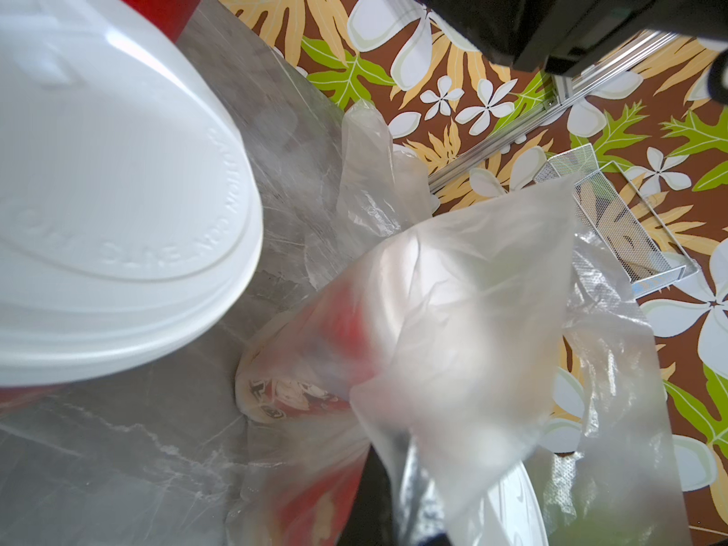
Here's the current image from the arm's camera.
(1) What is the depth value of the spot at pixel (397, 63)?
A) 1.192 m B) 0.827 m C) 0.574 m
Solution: C
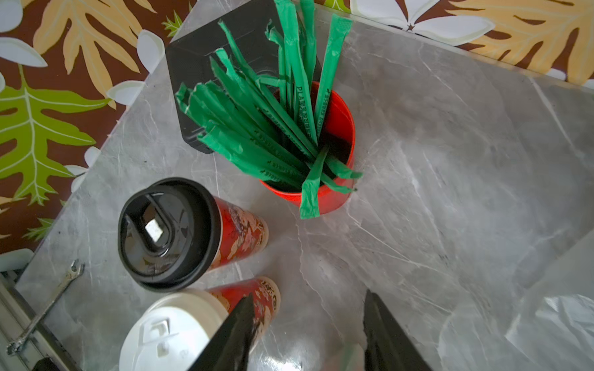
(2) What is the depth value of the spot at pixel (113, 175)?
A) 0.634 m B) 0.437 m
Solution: B
